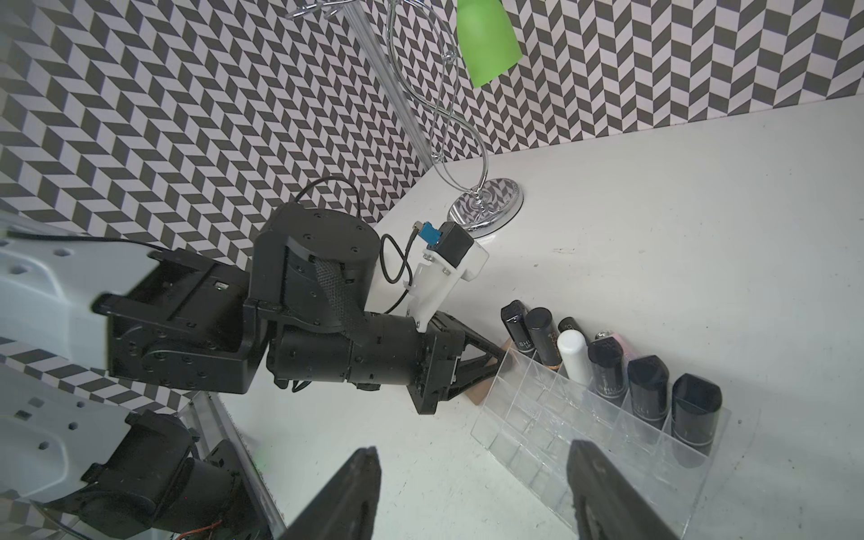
### Find the displacement vector from the gripper fingertips to the black tube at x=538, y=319, in centimeters, with components along the camera axes, x right, y down, z forward.
(6.2, -2.5, 13.3)

